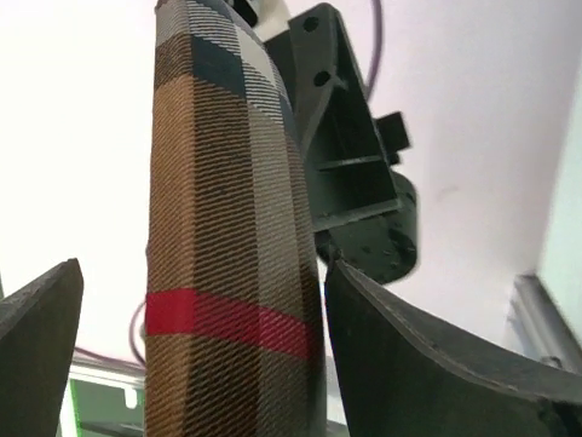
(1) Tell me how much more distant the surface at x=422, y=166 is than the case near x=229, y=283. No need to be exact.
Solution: 68 centimeters.
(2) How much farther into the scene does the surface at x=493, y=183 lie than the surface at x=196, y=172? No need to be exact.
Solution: 67 centimeters.
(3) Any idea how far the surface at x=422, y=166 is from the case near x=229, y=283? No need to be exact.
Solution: 72 centimeters.
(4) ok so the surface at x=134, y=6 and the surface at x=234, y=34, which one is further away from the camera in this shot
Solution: The surface at x=134, y=6.
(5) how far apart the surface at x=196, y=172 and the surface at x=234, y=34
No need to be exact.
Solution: 4 centimeters.
